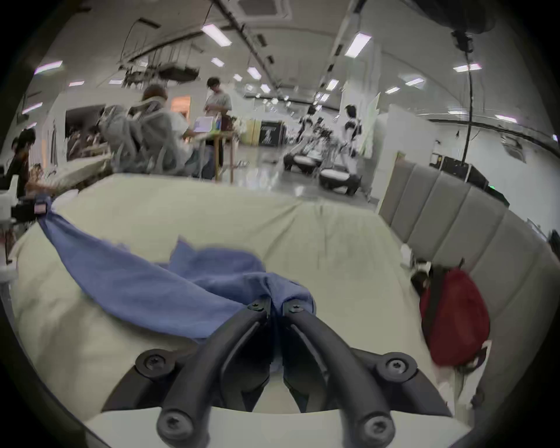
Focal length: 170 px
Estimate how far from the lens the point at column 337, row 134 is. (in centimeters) About 230.0 centimeters from the camera.
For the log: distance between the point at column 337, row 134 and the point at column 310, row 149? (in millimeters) Approximately 1311 millimeters.
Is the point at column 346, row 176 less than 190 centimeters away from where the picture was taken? no
